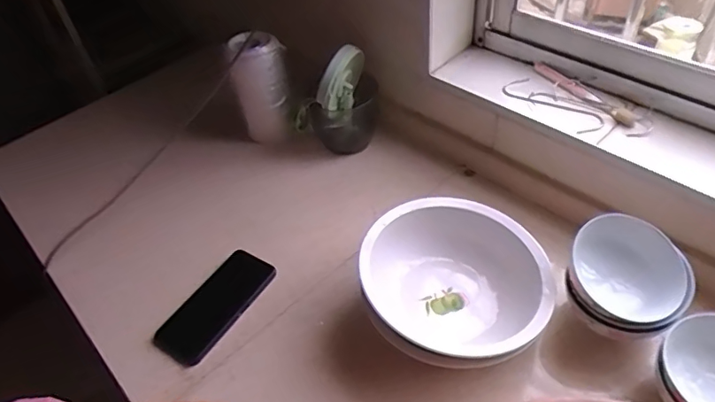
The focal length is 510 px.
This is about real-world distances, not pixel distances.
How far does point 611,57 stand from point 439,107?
266 millimetres

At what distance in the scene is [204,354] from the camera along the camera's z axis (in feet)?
2.134

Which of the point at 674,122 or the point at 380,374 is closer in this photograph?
the point at 380,374

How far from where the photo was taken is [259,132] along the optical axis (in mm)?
966

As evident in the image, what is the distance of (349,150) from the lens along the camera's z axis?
93.9cm

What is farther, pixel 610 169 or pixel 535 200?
pixel 535 200

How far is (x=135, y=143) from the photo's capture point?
3.018 ft

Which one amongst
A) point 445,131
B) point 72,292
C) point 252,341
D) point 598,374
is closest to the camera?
point 598,374

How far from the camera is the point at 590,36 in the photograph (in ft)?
2.505

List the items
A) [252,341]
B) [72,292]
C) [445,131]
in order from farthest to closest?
[445,131] → [72,292] → [252,341]

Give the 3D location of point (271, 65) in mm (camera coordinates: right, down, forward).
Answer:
(-147, -230, 862)

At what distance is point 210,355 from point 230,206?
31.5cm

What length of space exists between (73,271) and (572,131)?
2.479 ft

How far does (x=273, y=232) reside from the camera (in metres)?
0.853

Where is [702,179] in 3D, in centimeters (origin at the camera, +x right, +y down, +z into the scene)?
(43.5, -2.7, 63.9)

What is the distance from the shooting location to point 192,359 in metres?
0.647

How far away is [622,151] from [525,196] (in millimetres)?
165

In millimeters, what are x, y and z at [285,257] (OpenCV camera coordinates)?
(-114, 89, 801)

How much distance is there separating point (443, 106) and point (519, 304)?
341 millimetres

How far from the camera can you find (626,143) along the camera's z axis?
2.229ft

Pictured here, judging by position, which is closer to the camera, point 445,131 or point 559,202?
point 559,202

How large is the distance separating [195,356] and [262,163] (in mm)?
389

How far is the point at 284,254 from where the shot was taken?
0.809m
